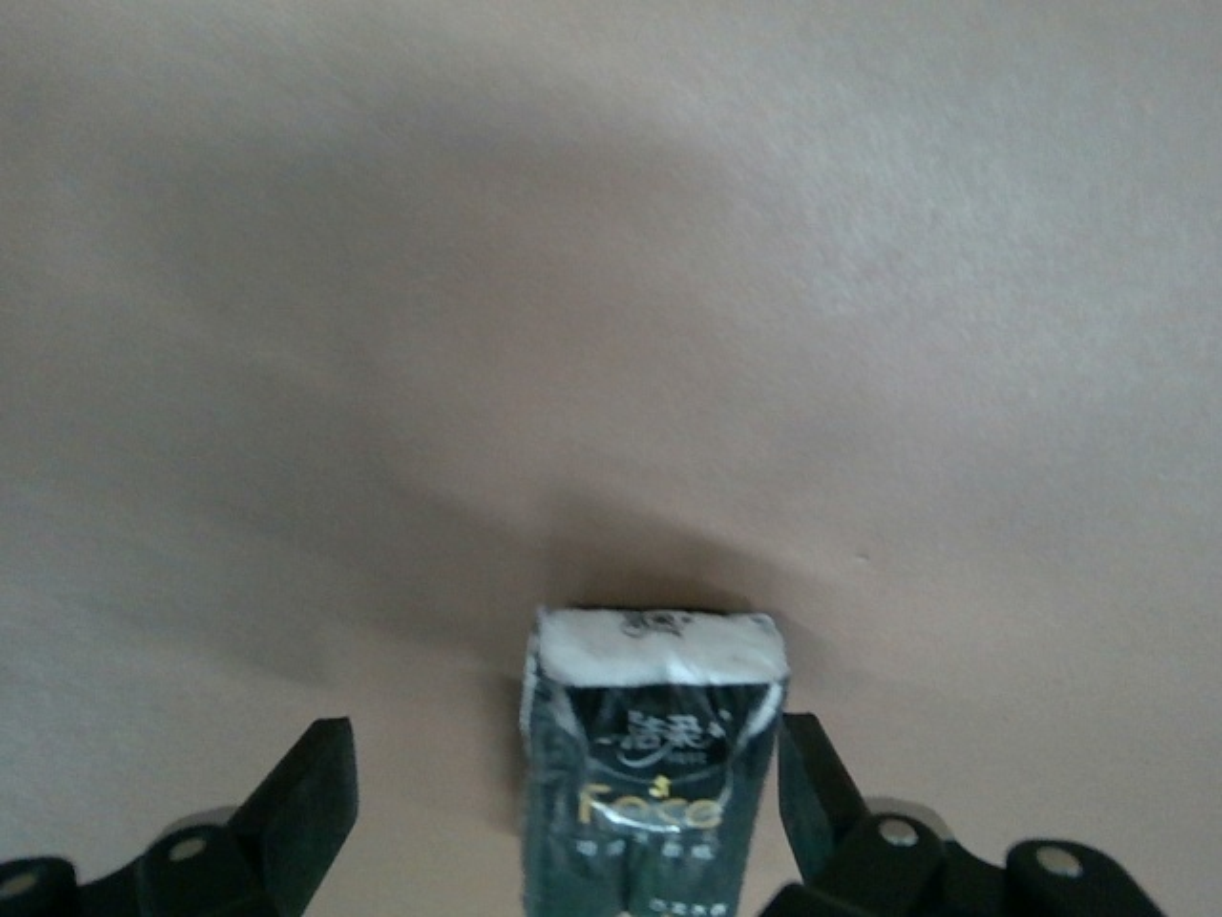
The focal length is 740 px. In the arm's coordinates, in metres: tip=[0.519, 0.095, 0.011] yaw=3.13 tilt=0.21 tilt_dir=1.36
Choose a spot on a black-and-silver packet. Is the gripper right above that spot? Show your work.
Black-and-silver packet: at (653, 765)
Spot straight below the gripper: (567, 730)
Error right in the picture ≈ 0.019 m
Error up in the picture ≈ 0.005 m (measured in the arm's xy plane; from this camera angle, the point appears below the landing spot)
Picture right, in the arm's axes = (cos(yaw), sin(yaw)) = (cos(3.13), sin(3.13)) = (-1.000, 0.012)
Picture up, in the arm's axes = (-sin(yaw), cos(yaw)) = (-0.012, -1.000)
Move = error right × picture right + error up × picture up = 0.019 × (-1.000, 0.012) + 0.005 × (-0.012, -1.000) = (-0.019, -0.005) m
Target = tip + move = (0.519, 0.095) + (-0.019, -0.005) = (0.500, 0.090) m
Length of the move = √((-0.019)² + (-0.005)²) = 0.01965 m
Lined up (within 0.02 m)? 0.01965 < 0.02, so yes
